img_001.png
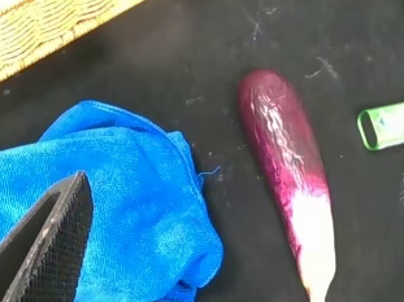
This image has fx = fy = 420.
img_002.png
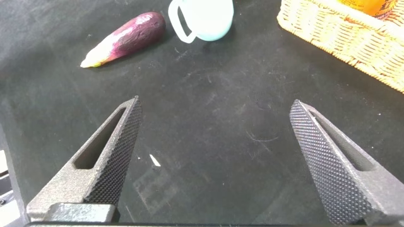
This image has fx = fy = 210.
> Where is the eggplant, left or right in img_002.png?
Left.
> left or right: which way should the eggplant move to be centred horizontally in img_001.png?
Left.
